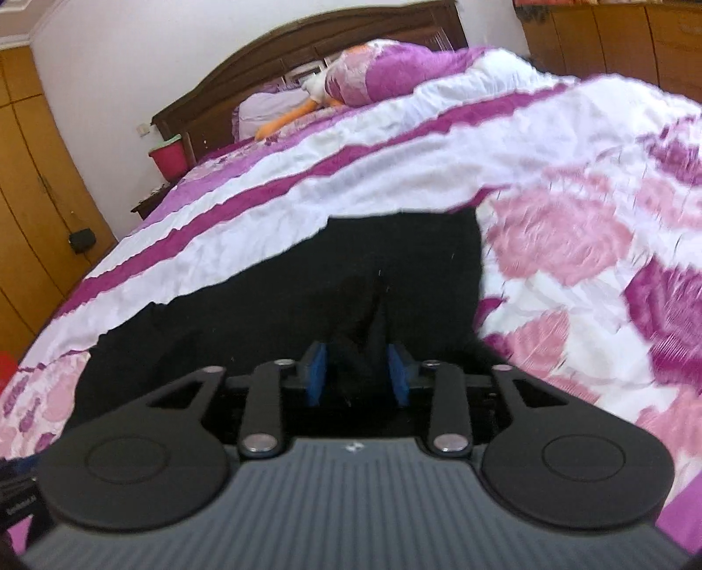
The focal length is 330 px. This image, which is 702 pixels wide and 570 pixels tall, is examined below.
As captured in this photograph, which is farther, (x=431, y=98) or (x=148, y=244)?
(x=148, y=244)

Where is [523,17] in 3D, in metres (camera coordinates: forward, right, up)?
(1.474, 1.113, 1.693)

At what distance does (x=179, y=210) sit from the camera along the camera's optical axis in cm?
88.5

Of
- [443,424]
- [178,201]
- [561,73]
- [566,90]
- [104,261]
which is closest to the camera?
[443,424]

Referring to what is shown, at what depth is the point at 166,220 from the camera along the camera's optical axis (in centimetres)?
85.8

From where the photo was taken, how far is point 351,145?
0.58m

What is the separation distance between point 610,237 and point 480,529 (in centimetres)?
22.0

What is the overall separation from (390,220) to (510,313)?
0.14m

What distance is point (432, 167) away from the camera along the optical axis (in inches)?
13.00

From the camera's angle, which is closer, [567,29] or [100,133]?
[567,29]

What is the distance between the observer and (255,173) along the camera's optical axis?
686 mm

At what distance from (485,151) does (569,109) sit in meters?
0.18

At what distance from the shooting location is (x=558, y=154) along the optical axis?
28.0 cm

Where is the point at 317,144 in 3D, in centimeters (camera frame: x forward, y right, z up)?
(65.6, -8.3, 26.9)

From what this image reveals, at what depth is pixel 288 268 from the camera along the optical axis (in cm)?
29.3

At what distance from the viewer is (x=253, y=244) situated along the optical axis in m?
0.37

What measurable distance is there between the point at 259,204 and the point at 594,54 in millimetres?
1823

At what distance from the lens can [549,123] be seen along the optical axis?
1.109ft

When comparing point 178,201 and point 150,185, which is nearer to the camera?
point 178,201

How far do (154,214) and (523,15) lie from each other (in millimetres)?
2443

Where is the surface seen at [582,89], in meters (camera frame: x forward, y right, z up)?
(0.363, 0.356, 0.285)

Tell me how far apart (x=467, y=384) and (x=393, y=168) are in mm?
330

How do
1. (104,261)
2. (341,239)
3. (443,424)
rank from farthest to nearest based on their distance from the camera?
1. (104,261)
2. (341,239)
3. (443,424)
